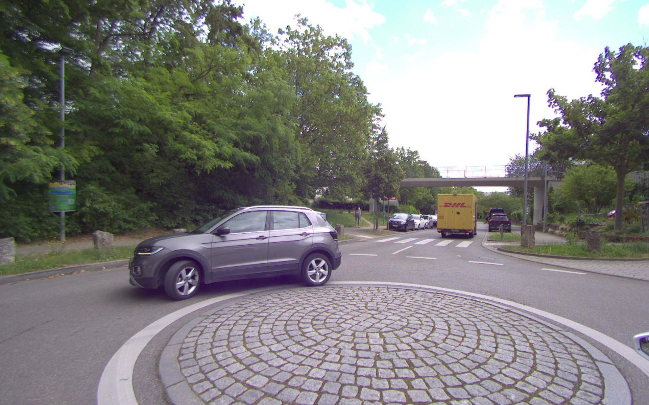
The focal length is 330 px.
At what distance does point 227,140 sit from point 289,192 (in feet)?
27.3

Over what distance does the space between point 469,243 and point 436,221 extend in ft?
17.0

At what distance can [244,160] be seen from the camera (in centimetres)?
1603

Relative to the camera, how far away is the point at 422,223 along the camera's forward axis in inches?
1304

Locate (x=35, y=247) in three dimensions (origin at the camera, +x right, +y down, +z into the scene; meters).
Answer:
(-8.29, 1.17, 9.46)

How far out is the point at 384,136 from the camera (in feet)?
76.6

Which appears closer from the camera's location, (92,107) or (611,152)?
(92,107)

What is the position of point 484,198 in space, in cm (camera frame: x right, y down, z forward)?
(3221, -130, 6807)

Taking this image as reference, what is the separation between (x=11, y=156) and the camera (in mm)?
9203

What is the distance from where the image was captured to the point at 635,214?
48.1 ft

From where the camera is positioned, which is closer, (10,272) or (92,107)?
(10,272)

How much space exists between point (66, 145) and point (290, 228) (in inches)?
361

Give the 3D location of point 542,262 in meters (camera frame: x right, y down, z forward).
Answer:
(6.44, 1.66, 9.95)

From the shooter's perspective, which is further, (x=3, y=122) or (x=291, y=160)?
(x=291, y=160)

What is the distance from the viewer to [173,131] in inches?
522

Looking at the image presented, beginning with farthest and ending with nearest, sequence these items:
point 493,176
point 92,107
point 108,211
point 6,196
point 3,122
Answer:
point 493,176 → point 108,211 → point 92,107 → point 6,196 → point 3,122

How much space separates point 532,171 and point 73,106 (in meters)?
46.5

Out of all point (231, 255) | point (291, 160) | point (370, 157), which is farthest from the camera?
point (370, 157)

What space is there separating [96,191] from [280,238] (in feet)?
28.4

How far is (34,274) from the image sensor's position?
7.17 metres

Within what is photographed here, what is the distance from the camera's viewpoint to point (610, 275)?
26.0ft

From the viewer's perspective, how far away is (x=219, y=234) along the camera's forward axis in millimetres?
6093

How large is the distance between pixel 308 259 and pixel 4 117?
7576 millimetres
